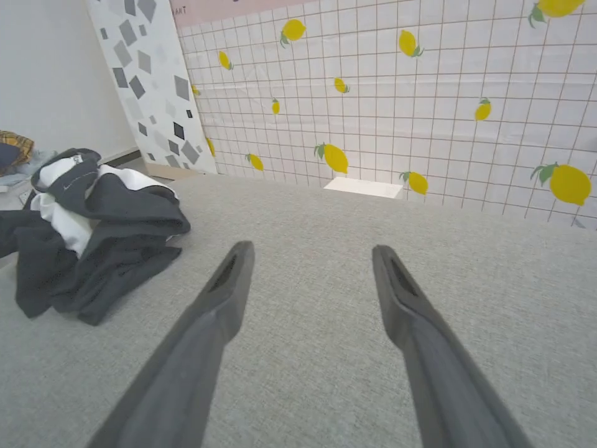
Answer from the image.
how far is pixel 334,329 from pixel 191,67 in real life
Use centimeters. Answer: 116.8 centimeters
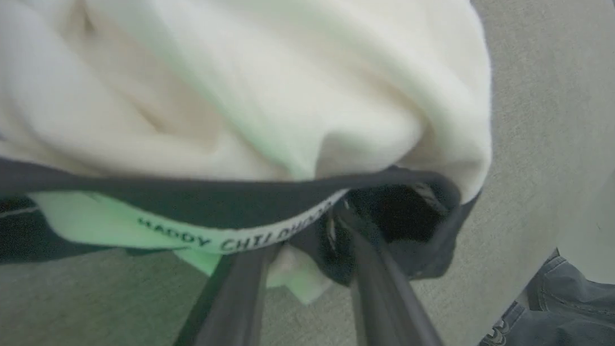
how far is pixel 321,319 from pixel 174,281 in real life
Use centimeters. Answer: 6.8 centimeters
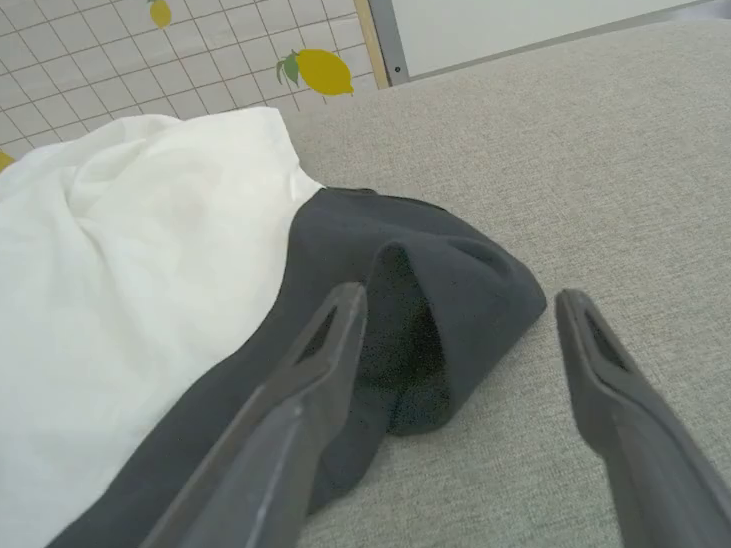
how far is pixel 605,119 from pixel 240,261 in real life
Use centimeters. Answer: 22.1 centimeters
